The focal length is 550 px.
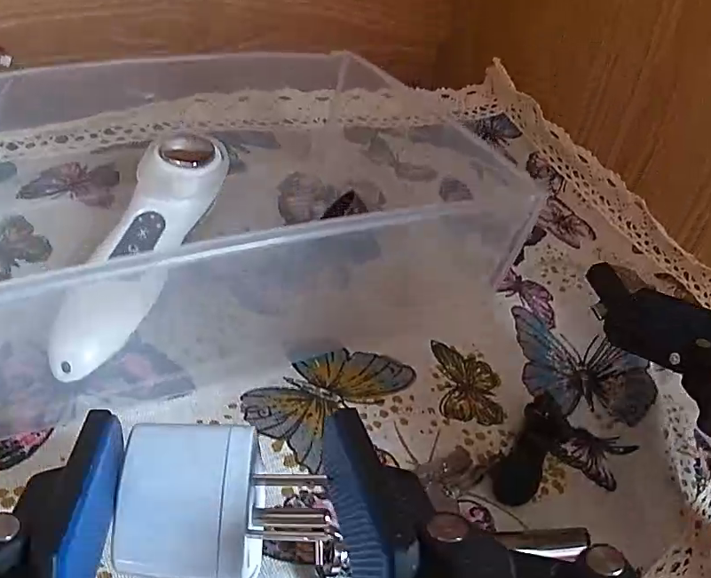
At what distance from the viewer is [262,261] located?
16.1 cm

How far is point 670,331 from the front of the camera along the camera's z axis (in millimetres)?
191

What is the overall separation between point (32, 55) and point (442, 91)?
337 millimetres

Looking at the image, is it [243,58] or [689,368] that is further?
[243,58]

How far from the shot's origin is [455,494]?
19.6cm

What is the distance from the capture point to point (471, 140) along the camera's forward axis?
26.0cm

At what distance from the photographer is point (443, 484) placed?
0.20 m

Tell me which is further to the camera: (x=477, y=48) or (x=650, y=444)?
(x=477, y=48)

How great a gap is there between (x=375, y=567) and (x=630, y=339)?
171 mm

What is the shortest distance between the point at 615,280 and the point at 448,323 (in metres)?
0.09

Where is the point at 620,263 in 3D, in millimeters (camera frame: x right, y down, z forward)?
(200, -18, 374)

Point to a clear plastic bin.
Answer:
[447,281]

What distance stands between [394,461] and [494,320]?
0.11 m

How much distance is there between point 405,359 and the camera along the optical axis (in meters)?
0.24

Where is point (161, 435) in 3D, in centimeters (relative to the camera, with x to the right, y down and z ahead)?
(-4.1, 3.2, 10.9)

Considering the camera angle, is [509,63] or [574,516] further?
[509,63]

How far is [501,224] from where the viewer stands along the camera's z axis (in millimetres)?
233

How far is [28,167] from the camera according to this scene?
26.6 cm

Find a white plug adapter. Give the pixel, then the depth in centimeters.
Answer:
[185, 508], 10.0 centimeters
